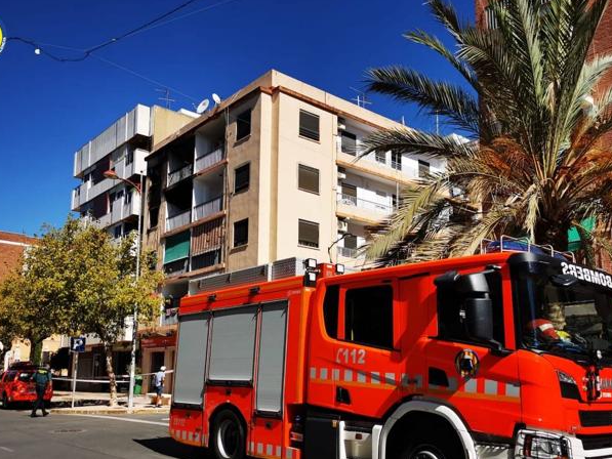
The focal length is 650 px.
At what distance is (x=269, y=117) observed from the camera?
3157cm

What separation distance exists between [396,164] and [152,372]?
18.9 meters

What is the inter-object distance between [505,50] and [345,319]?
18.6 ft

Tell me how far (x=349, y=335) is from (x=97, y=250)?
2055 cm

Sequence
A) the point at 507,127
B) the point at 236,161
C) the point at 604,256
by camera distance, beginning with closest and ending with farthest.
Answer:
the point at 507,127
the point at 604,256
the point at 236,161

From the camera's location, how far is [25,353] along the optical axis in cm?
7045

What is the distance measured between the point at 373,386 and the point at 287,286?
2193mm

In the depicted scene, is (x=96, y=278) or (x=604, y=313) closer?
(x=604, y=313)

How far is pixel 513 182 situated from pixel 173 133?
32020 millimetres

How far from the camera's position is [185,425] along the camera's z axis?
426 inches

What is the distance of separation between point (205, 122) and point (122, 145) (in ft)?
39.2

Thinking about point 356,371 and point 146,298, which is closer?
point 356,371

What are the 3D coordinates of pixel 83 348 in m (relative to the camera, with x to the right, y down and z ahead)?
(-9.26, 4.97, 27.05)

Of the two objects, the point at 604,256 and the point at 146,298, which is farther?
the point at 146,298

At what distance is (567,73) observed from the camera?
10.4 m

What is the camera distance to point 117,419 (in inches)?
769

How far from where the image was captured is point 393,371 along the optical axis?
289 inches

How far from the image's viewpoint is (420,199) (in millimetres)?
10879

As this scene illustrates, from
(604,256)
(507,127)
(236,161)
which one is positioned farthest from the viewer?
(236,161)

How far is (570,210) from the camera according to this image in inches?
423

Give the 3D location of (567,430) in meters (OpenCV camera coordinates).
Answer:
(2.45, 1.89, 6.02)

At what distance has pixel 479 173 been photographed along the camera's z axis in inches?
428

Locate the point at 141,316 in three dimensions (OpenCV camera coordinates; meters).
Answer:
(-6.64, 3.51, 26.27)
